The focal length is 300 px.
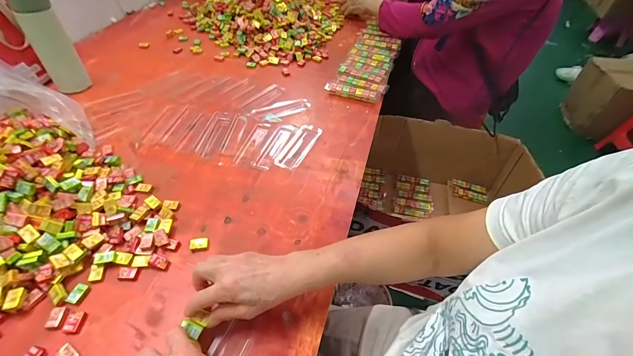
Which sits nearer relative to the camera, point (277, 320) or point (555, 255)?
point (555, 255)

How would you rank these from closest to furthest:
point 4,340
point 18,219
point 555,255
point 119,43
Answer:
point 555,255 → point 4,340 → point 18,219 → point 119,43

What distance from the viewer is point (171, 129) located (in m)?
0.647

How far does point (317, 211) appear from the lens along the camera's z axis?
0.529 metres

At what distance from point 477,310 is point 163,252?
0.423m

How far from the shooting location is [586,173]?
0.804 feet

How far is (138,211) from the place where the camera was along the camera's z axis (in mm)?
495

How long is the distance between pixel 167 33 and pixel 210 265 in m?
0.867

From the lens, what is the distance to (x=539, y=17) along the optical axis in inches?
32.87

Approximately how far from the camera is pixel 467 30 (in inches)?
33.68

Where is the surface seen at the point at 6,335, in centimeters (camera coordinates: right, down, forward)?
(-38.9, 19.8, 37.7)

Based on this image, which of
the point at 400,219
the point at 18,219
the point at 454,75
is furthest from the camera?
the point at 454,75

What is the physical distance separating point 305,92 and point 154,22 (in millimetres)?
646

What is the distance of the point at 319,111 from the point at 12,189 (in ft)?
1.855

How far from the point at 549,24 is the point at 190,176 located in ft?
3.451

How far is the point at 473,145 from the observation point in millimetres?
1005

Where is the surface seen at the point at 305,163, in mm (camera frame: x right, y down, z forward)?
(-23, -29, 603)

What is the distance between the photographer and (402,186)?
1105mm

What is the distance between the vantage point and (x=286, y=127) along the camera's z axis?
671 millimetres

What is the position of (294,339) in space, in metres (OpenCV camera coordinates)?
(-0.029, 0.211, 0.393)

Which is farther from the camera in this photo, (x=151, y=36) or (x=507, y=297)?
(x=151, y=36)

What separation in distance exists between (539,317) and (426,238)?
0.171m
